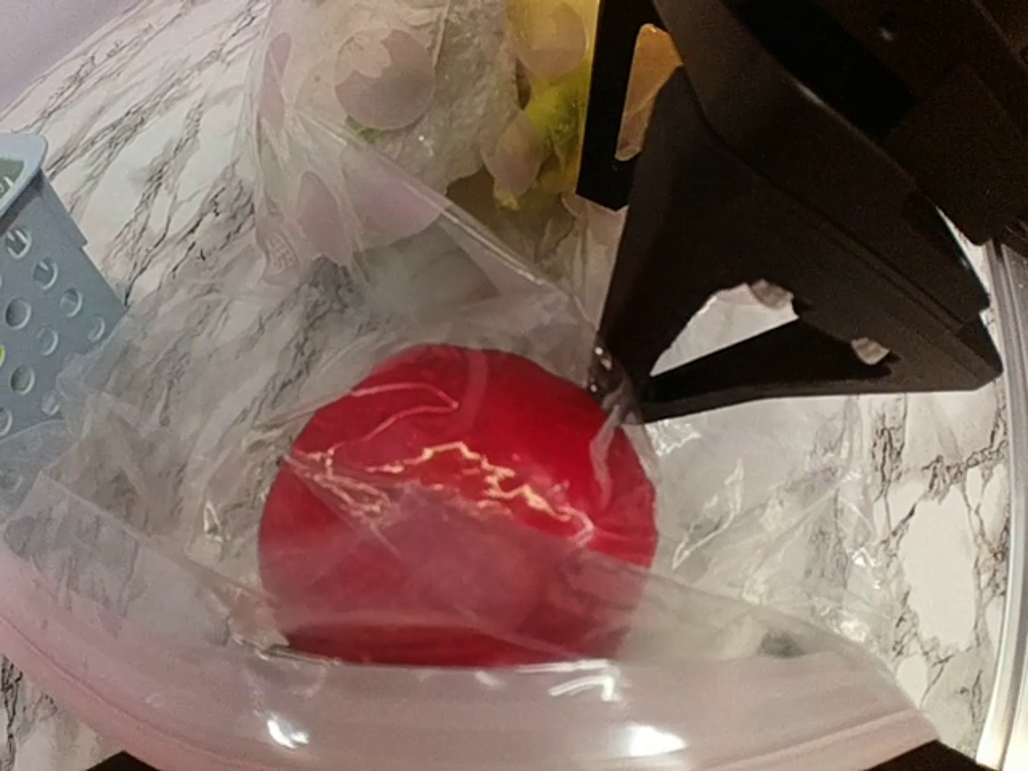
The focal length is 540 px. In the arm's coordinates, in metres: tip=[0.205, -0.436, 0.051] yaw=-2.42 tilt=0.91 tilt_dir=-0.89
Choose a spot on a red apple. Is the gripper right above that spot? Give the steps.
Red apple: at (455, 445)
Where the gripper would land: (523, 674)
Offset right in the picture ~ -0.013 m
Offset up in the picture ~ 0.041 m
Picture right, in the arm's axes = (cos(yaw), sin(yaw)) = (cos(-2.42), sin(-2.42)) = (-0.751, -0.661)
Picture up, in the arm's axes = (-sin(yaw), cos(yaw)) = (0.661, -0.751)
Move = offset right * picture right + offset up * picture up = -0.013 * (-0.751, -0.661) + 0.041 * (0.661, -0.751) = (0.037, -0.022) m
New position = tip + move = (0.205, -0.436) + (0.037, -0.022) = (0.242, -0.458) m
Distance to move = sqrt(0.037**2 + (-0.022)**2) = 0.043 m
Lined up (within 0.02 m)? 0.043 >= 0.02, so no
